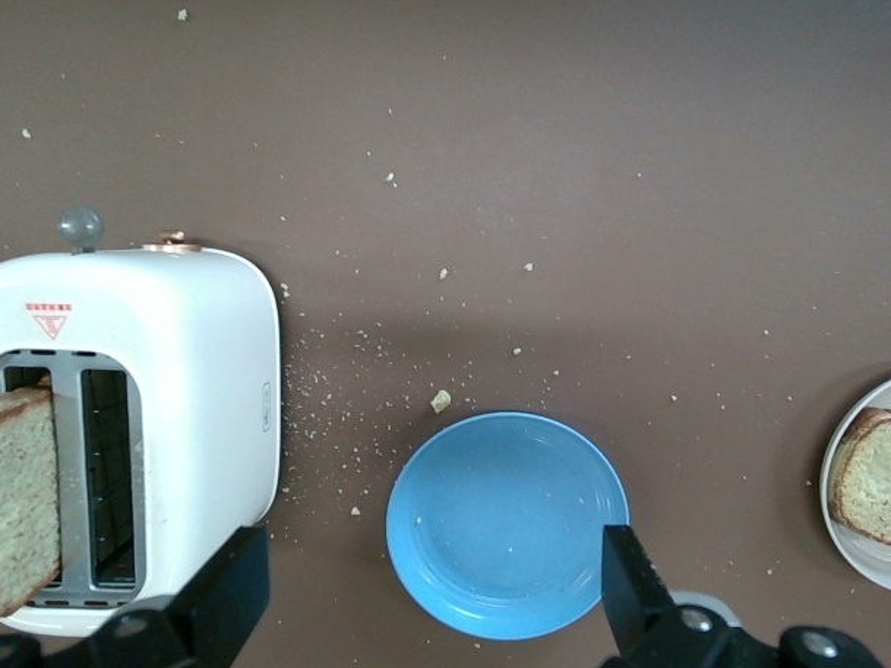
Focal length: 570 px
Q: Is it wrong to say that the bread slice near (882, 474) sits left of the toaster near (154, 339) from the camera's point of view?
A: yes
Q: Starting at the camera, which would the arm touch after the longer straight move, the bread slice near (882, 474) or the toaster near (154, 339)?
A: the bread slice
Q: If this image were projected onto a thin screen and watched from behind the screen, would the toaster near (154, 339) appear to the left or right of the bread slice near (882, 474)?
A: right
